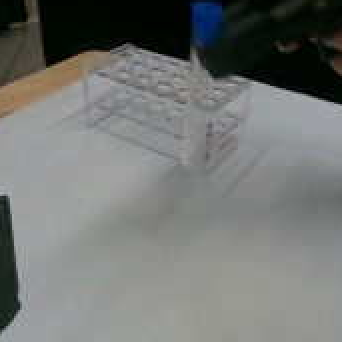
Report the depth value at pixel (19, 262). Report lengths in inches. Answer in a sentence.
The z-distance from the camera to pixel (19, 262) is 12.6 in.
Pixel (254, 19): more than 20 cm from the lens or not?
Yes.
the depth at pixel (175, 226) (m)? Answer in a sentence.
Measured from the camera, pixel (175, 226) is 0.363 m away.
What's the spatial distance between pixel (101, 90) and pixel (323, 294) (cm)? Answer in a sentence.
The 3D distance between pixel (101, 90) and pixel (323, 294) comes to 37.8 cm.
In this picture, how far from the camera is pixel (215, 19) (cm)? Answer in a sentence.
Along the camera's viewing axis, pixel (215, 19) is 24.5 cm out.
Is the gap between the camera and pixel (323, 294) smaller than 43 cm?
Yes.
